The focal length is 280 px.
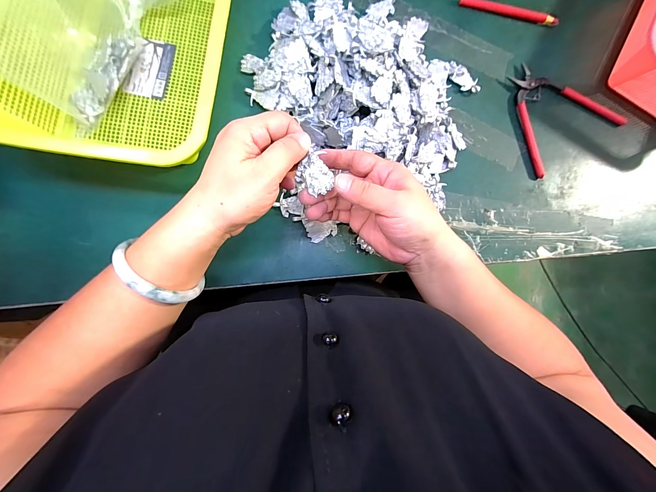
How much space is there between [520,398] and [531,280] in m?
1.18

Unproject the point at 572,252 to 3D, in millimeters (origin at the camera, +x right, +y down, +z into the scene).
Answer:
(313, 8, 361)

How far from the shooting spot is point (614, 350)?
122.6 cm

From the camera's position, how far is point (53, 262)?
28.8 centimetres

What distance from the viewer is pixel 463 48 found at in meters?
0.37

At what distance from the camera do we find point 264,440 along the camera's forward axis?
13.4 centimetres

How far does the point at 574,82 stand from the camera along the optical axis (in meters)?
0.37

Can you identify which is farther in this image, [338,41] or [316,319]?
[338,41]

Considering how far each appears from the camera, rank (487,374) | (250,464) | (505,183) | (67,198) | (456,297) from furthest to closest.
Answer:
(505,183), (67,198), (456,297), (487,374), (250,464)

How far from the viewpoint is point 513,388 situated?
0.573ft

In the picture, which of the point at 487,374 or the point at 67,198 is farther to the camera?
the point at 67,198

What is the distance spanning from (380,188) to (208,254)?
14.4cm

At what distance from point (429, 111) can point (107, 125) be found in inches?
13.54

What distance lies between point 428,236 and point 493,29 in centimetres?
35.1

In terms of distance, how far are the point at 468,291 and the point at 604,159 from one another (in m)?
0.32

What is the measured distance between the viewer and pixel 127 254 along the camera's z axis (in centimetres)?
20.6

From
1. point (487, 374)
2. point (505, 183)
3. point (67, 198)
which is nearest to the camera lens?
point (487, 374)

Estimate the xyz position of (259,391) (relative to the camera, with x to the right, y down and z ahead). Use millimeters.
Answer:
(-37, 78, 152)

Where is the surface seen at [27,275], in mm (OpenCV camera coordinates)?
(-301, 30, 283)

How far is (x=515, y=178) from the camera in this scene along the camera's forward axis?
36.0cm

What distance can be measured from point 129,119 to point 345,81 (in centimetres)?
23.9

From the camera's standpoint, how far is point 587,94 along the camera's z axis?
1.246ft

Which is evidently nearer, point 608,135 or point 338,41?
point 338,41
